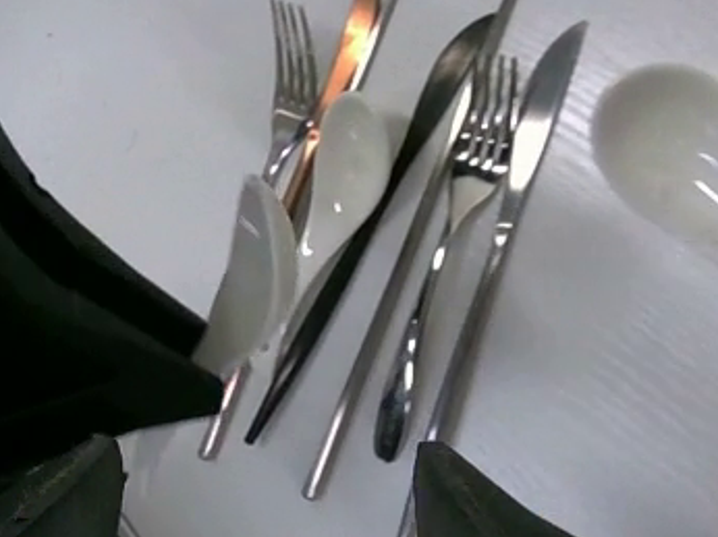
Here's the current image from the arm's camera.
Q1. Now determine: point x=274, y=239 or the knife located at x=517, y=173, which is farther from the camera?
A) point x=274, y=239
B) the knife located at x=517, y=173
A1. B

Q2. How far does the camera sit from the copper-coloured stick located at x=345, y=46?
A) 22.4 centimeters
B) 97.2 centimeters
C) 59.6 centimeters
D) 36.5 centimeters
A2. D

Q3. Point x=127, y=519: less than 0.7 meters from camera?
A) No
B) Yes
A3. B

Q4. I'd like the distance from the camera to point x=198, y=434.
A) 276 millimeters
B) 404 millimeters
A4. B

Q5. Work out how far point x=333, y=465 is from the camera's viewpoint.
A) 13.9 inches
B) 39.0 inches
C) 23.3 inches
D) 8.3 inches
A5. A

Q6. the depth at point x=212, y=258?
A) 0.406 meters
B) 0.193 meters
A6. A

